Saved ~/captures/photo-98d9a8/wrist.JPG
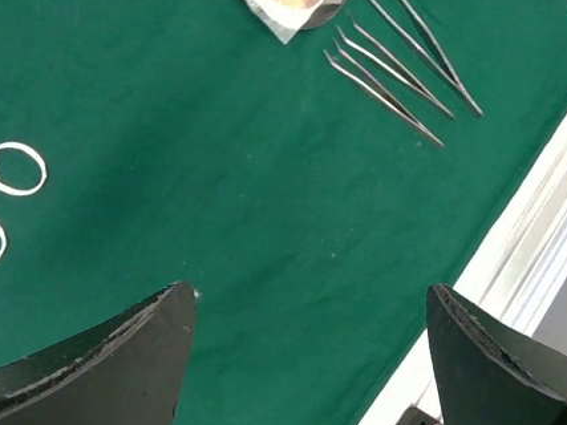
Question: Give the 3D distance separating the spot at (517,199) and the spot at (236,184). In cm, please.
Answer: approx. 24.5 cm

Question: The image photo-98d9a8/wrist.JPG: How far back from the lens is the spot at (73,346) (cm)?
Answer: approx. 9.8 cm

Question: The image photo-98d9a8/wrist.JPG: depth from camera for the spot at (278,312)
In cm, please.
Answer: approx. 36.5 cm

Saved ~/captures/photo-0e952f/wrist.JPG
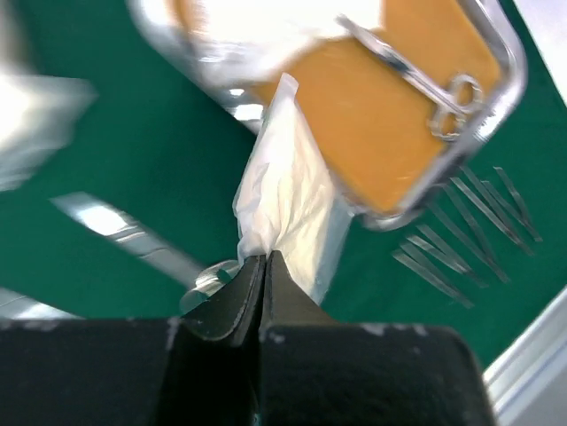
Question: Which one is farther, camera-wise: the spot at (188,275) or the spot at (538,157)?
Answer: the spot at (538,157)

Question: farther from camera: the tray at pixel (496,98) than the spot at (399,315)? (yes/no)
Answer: no

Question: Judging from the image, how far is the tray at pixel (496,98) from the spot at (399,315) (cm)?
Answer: approx. 20.2 cm

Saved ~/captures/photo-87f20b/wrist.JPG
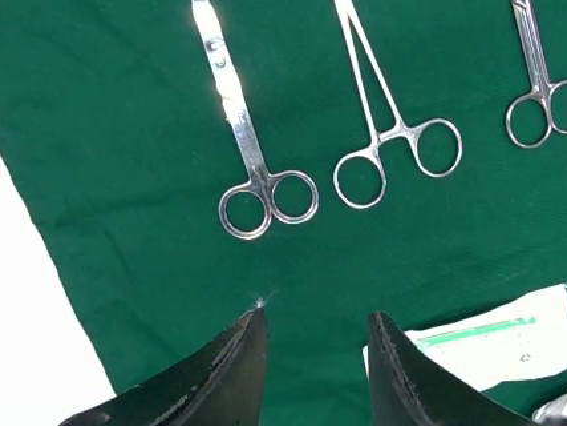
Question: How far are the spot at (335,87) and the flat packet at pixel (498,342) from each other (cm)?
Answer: approx. 17.4 cm

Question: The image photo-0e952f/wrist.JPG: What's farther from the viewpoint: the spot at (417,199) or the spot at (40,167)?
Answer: the spot at (417,199)

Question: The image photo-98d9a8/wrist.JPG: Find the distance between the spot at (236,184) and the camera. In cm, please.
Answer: approx. 34.7 cm

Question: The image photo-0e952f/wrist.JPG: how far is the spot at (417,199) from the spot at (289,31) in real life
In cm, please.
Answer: approx. 16.0 cm

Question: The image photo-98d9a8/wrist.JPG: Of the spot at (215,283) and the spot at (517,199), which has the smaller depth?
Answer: the spot at (215,283)

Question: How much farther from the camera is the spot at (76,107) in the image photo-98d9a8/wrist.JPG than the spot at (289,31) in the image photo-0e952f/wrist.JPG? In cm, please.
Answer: 9.9 cm

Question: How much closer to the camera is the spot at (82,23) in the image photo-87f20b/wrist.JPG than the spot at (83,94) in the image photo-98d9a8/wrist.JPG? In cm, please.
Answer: 5.3 cm

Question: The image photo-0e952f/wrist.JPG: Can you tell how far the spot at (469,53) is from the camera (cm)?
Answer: approx. 26.6 cm

